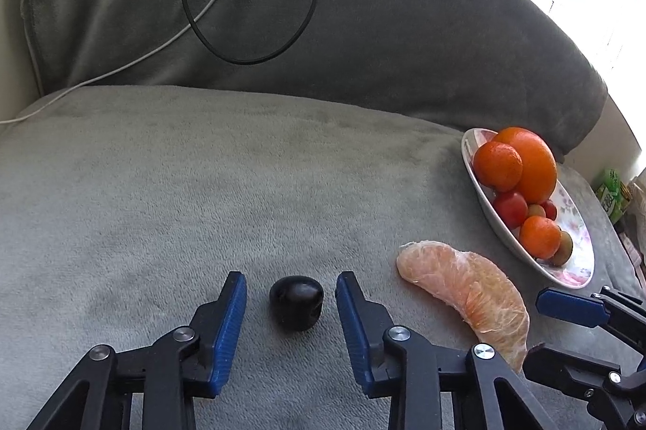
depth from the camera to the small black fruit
About 11.3 cm from the camera.

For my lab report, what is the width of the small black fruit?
roughly 2.2 cm

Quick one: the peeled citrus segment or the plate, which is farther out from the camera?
My answer is the plate.

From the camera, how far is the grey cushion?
Somewhere near 14.7 cm.

